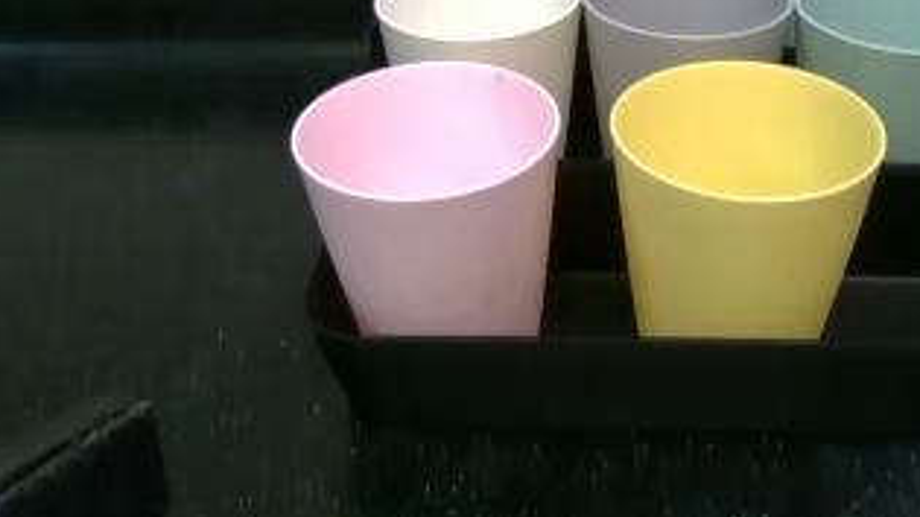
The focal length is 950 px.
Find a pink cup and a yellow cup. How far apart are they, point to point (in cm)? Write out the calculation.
Pink cup: pixel (424, 141), depth ≈ 30.2 cm
Yellow cup: pixel (749, 135), depth ≈ 30.2 cm
Gap in the image plane ≈ 10.3 cm
Depth gap = 30.2 - 30.2 = 0.0 cm
Total distance = √(gap in the image plane² + depth gap²) = √(10.3² + 0.0²) = 10.3 cm
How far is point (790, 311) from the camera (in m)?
0.26
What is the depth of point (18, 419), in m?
0.30
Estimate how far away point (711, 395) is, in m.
0.27
